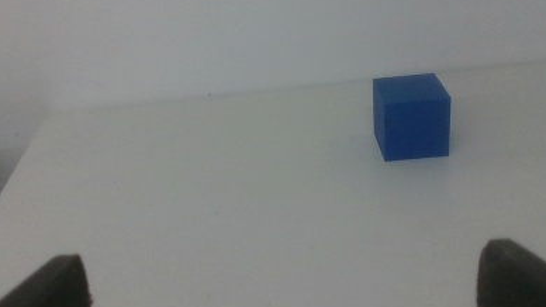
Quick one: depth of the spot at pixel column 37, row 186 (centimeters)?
Around 51.5 centimeters
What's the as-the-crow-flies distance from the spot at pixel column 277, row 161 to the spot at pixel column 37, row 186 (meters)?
Around 0.194 meters
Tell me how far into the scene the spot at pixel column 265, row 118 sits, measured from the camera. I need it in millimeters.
Around 587 millimeters
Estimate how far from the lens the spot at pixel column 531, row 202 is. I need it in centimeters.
Around 43.0 centimeters
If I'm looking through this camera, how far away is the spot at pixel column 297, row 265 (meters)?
Around 0.397 meters
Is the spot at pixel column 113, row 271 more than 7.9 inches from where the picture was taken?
Yes
